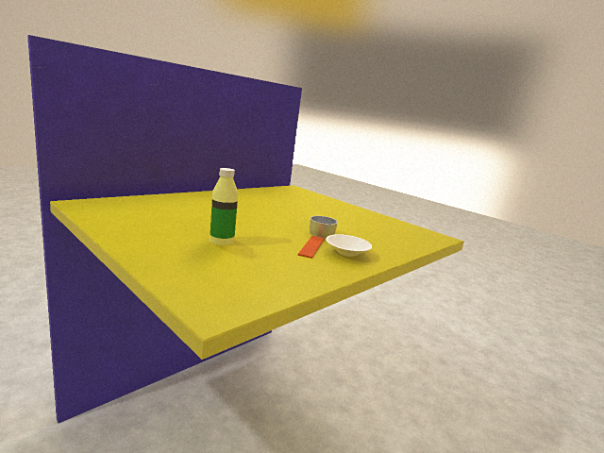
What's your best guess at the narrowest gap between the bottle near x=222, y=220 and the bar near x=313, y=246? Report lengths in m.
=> 0.144
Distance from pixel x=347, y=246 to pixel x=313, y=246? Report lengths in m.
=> 0.083
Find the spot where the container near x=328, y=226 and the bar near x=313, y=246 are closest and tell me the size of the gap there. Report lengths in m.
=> 0.008
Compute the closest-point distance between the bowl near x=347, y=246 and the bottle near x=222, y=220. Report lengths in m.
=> 0.202
